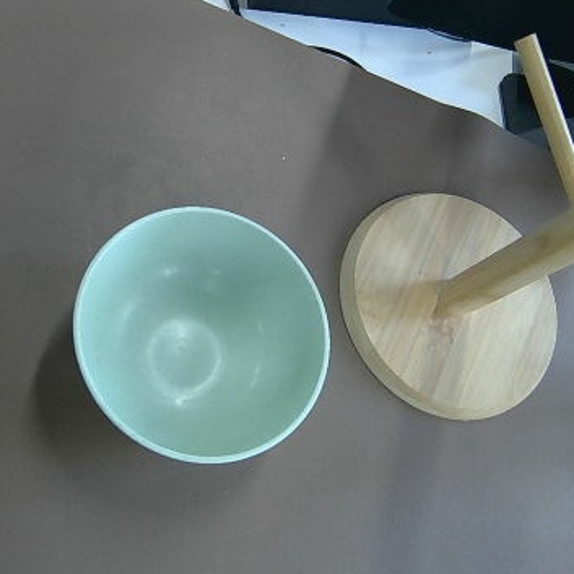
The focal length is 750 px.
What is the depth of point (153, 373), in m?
0.414
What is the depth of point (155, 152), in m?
0.475
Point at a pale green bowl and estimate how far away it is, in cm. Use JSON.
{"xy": [199, 324], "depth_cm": 42.9}
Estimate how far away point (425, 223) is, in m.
0.493
